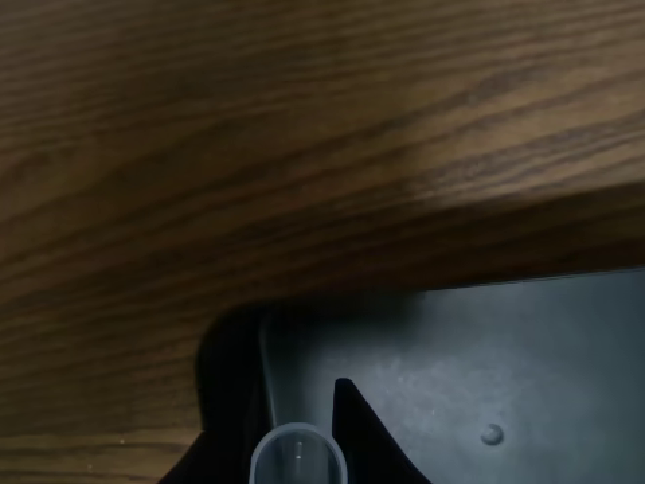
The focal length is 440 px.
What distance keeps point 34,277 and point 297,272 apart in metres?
0.114

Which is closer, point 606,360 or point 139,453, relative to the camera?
point 606,360

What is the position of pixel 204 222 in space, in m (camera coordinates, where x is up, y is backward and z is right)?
(0.008, -0.170, -0.047)

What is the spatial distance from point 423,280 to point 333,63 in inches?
3.44

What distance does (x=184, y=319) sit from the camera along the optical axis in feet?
0.566

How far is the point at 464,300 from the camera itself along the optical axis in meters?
0.161

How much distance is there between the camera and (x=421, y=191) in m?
0.162

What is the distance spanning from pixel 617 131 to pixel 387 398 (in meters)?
0.125

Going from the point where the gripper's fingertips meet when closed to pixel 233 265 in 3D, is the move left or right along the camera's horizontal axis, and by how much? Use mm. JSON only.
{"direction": "left", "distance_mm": 29}

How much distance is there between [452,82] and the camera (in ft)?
0.526

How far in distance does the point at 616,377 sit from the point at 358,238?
102 millimetres

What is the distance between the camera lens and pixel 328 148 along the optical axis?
164mm

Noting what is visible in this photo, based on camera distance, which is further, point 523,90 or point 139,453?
point 139,453

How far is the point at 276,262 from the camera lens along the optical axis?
0.168 meters

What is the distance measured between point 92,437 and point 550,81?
0.751 feet

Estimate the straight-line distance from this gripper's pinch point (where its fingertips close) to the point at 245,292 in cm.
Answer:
7.9

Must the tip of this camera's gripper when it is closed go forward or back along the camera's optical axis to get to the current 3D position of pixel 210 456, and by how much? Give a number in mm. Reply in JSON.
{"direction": "back", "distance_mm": 33}

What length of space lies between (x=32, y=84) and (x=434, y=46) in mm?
162

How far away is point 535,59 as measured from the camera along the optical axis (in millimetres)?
158

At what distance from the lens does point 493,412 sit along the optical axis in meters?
0.162

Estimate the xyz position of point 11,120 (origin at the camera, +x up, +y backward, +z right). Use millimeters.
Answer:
(52, -175, -132)

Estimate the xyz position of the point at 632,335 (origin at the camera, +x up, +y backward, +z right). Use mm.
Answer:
(-32, -156, 107)

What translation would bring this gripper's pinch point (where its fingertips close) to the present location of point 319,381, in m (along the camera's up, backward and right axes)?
(-0.017, -0.069, 0.004)

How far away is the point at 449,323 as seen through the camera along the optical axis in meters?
0.161
